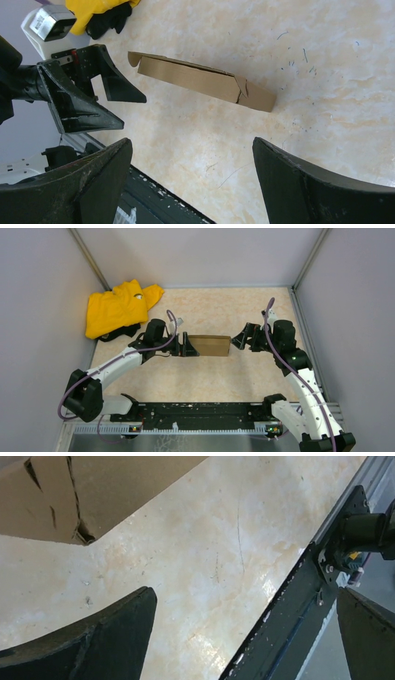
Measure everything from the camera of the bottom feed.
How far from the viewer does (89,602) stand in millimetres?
251

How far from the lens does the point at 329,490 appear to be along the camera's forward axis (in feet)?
1.530

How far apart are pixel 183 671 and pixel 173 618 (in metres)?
0.055

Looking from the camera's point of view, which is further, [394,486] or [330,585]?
[394,486]

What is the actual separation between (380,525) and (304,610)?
168mm

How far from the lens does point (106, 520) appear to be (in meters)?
0.116

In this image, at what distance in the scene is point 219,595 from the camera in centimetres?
33.6

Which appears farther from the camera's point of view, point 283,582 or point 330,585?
point 330,585

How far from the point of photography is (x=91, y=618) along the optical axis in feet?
0.359

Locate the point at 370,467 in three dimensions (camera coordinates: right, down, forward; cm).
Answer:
(33.3, -19.4, 55.7)

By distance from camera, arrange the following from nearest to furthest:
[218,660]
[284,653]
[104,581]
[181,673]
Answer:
[104,581] → [181,673] → [218,660] → [284,653]

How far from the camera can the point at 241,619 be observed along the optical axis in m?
0.362

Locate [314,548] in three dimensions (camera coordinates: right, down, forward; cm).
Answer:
(17.3, -2.9, 44.6)

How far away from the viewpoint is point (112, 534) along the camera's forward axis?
0.845ft

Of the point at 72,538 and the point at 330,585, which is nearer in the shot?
the point at 72,538

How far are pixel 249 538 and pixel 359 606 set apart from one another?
0.250 m

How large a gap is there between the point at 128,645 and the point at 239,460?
0.888ft

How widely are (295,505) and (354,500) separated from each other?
169 millimetres

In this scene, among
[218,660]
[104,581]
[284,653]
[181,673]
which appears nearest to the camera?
[104,581]

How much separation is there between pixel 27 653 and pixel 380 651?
9.9cm

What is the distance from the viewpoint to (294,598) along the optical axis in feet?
1.383

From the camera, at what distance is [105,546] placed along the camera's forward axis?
25.5 centimetres

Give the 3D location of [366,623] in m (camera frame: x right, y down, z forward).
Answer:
(0.060, 0.020, 0.105)
